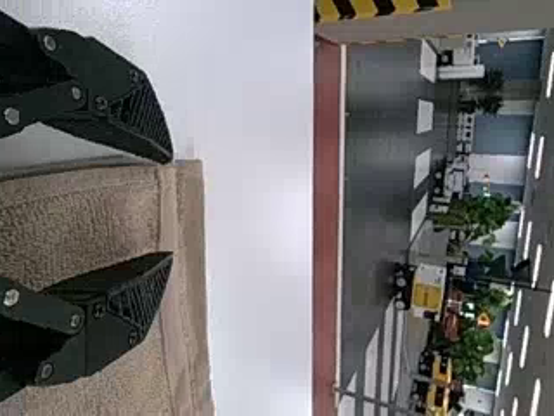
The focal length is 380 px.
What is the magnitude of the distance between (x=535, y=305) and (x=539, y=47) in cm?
838.6

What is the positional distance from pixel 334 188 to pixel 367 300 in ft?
6.008

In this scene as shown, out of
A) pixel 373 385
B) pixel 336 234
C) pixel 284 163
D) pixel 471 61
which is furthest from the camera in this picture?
pixel 471 61

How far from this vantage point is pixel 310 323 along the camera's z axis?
0.444 m

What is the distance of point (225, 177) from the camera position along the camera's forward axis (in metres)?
0.276

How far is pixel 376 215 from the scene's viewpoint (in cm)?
414.7

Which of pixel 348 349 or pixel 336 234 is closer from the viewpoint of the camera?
pixel 336 234

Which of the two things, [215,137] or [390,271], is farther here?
[390,271]

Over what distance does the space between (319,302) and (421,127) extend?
4670 mm

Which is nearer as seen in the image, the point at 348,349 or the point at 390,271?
the point at 348,349

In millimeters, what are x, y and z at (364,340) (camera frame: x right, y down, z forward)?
(985, 1487, 4145)

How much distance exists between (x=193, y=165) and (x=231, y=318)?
0.422ft

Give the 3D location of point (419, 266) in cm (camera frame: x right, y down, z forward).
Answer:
(211.4, 85.8, 540.5)

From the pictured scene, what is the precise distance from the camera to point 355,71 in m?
3.086

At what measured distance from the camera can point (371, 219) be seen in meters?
3.953

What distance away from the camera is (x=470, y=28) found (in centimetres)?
202.2

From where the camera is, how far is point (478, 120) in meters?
12.801

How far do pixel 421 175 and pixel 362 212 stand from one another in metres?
3.797

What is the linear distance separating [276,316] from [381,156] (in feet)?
13.067

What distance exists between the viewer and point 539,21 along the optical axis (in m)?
1.848

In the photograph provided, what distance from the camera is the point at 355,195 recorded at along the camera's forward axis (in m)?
3.379

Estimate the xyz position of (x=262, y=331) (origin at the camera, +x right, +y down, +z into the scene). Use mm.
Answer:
(-13, 114, 347)

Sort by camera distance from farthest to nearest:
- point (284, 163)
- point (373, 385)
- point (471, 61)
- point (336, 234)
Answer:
point (471, 61)
point (373, 385)
point (336, 234)
point (284, 163)
